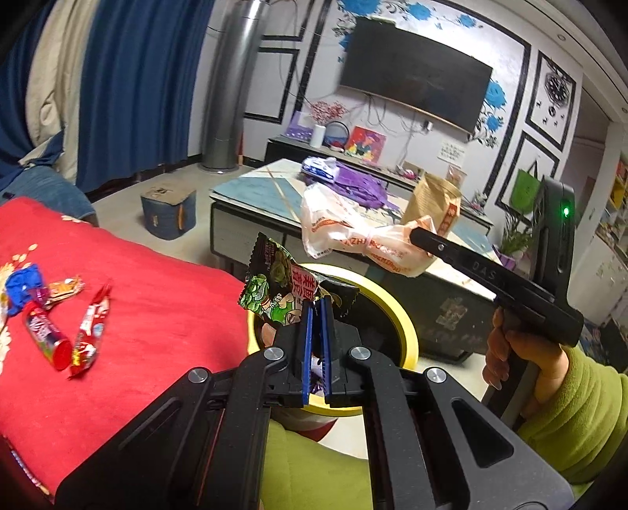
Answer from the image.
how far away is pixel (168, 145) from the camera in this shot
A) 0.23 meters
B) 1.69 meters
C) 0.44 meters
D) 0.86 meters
B)
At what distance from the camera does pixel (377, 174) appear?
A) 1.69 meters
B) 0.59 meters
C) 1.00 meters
A)
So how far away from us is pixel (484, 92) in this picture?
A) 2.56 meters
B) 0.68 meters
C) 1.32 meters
C)
